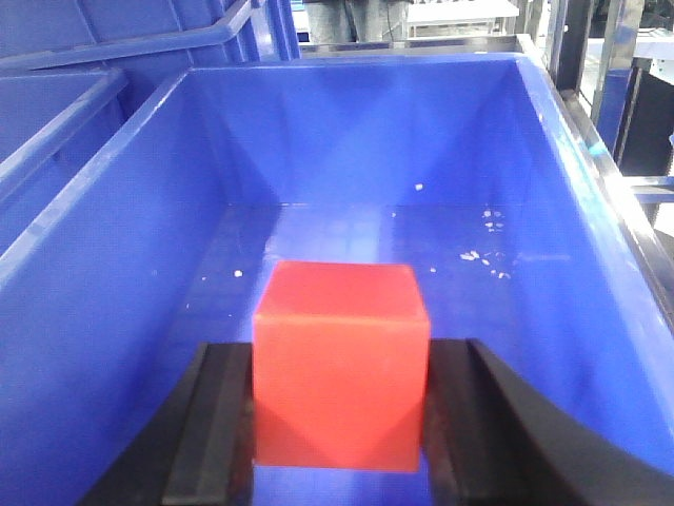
### Estimate how far from the lens the red block near (341, 358) is.
[A] 0.105 m
[B] 0.070 m
[C] 0.157 m
[D] 0.235 m
A

### what is distance between pixel (182, 486) and the red block near (341, 358)
[A] 0.039 m
[B] 0.018 m
[C] 0.009 m
A

### Estimate how far from the lens pixel (561, 374) is.
[A] 0.205 m
[B] 0.328 m
B

### Report the depth value at pixel (670, 455).
[A] 0.190 m
[B] 0.095 m
[C] 0.382 m
A

### How far does the camera sit from pixel (182, 486)?
[A] 0.158 m
[B] 0.036 m
[C] 0.075 m
[D] 0.017 m
C

### Check which of pixel (162, 357) and pixel (419, 486) is farther from the camera.
[A] pixel (419, 486)
[B] pixel (162, 357)
B

### Is pixel (607, 454) further back in the scene than pixel (647, 377)?
[A] Yes
[B] No
B

